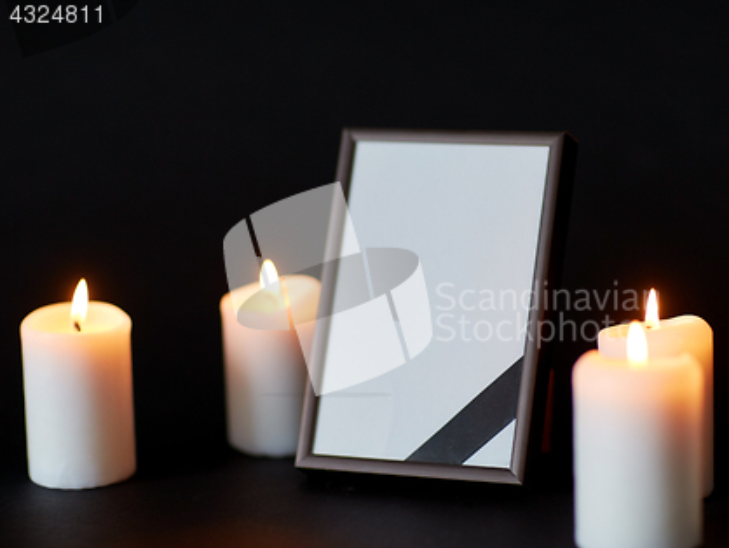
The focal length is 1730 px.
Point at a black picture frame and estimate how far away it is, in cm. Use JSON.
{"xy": [538, 315], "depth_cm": 89.5}
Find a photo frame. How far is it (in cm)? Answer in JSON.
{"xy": [457, 269], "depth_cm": 91.8}
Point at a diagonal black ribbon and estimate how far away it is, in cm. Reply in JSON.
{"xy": [475, 423], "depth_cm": 89.3}
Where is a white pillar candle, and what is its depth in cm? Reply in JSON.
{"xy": [637, 454], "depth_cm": 79.5}
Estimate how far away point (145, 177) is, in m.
1.12
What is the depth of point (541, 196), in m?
0.91
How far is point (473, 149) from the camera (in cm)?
92.8
